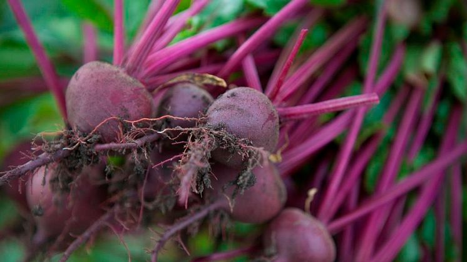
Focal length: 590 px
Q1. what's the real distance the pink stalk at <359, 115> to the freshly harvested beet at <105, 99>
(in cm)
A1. About 21 cm.

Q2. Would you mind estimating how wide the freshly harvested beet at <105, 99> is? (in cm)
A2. I'd put it at 6 cm.

